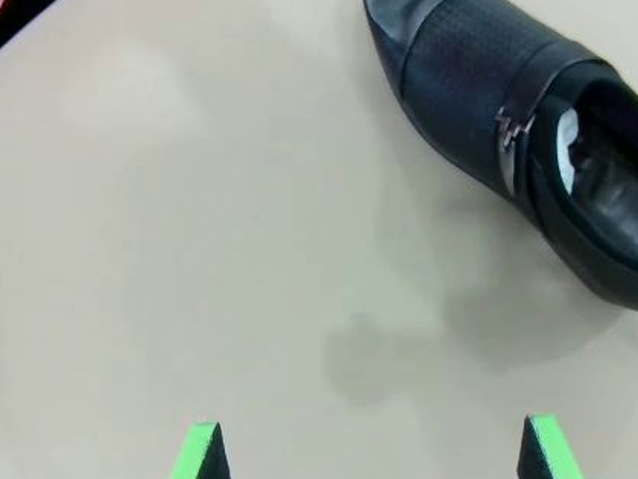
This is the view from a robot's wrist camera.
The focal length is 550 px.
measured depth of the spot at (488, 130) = 10.6 inches
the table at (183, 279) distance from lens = 13.7 inches
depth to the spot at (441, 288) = 12.7 inches
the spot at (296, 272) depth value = 13.3 inches
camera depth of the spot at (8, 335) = 14.5 inches
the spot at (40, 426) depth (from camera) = 14.1 inches
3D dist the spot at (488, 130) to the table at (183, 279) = 8.2 inches
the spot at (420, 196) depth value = 13.0 inches
